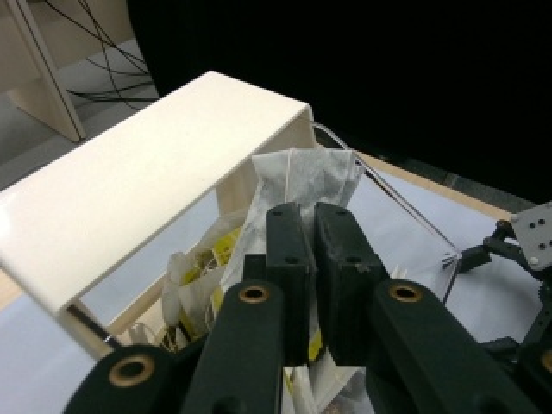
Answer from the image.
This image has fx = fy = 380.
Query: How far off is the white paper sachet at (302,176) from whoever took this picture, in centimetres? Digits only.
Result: 13.0
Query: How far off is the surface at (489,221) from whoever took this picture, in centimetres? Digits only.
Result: 46.4
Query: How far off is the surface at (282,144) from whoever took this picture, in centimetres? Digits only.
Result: 20.0
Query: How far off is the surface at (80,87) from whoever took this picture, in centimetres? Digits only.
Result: 193.0
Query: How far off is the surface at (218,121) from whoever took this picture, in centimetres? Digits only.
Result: 17.6
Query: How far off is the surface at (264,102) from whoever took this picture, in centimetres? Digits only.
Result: 18.6
